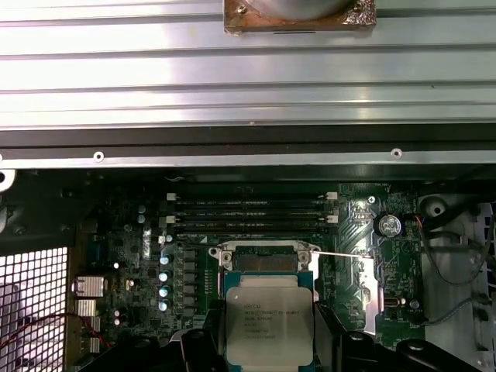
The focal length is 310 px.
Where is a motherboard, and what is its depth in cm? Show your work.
Pixel: (167, 248)
Opposite edges: (86, 259), (420, 266)
Apparent size = √((420 − 86)² + (266 − 259)²) = 334 px
Physical size ≈ 30.4 cm
Depth = focal length × physical size ÷ apparent size = 310 × 30.4 ÷ 334 = 28.2 cm
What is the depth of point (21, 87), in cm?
32.7
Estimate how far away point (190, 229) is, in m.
0.285
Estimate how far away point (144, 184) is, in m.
0.293
